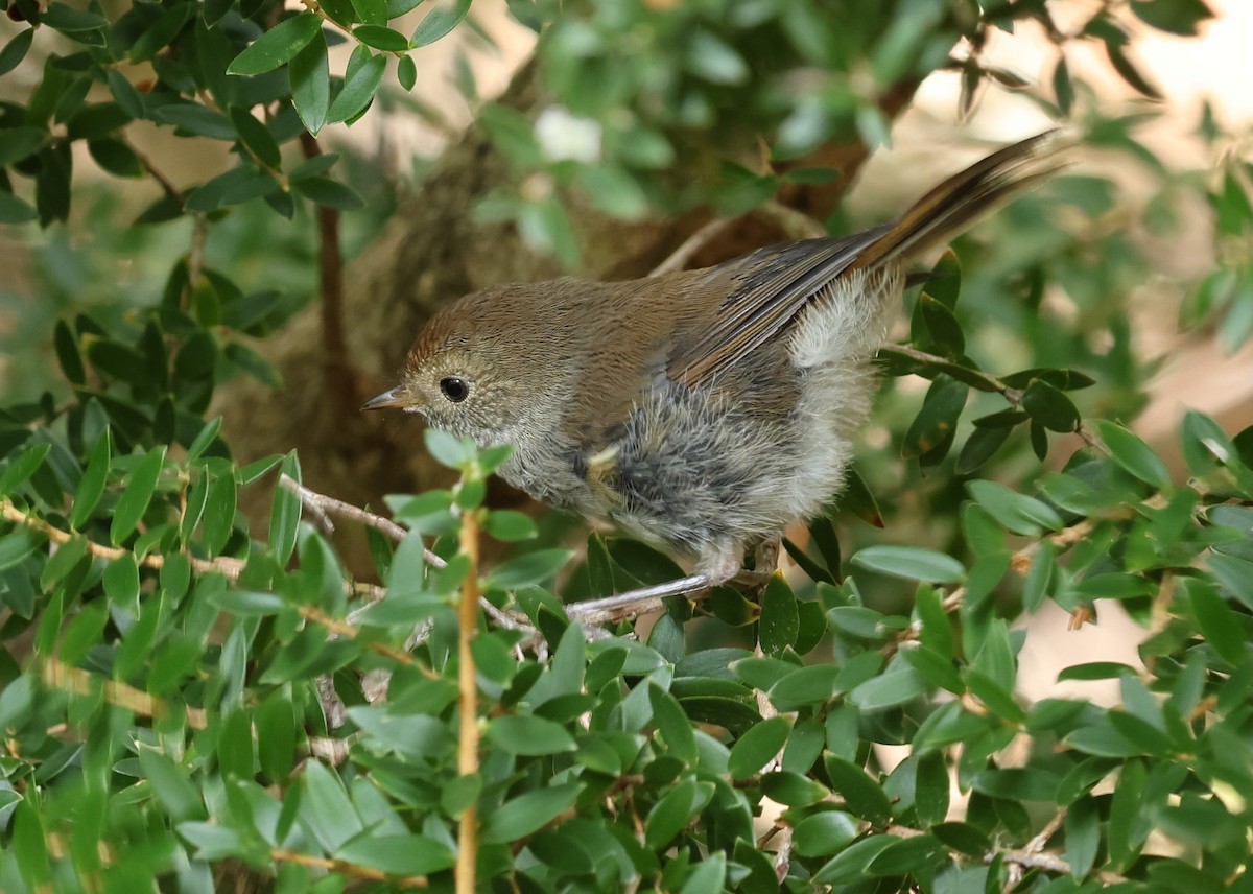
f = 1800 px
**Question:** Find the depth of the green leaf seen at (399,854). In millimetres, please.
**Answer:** 226

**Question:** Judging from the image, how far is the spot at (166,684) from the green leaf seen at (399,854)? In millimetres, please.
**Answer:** 51

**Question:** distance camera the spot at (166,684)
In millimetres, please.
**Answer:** 257

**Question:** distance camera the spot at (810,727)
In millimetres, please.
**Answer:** 271

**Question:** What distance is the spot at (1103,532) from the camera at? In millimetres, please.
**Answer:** 274

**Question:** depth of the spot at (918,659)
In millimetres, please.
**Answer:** 253

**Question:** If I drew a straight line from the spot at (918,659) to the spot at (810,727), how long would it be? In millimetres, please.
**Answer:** 25

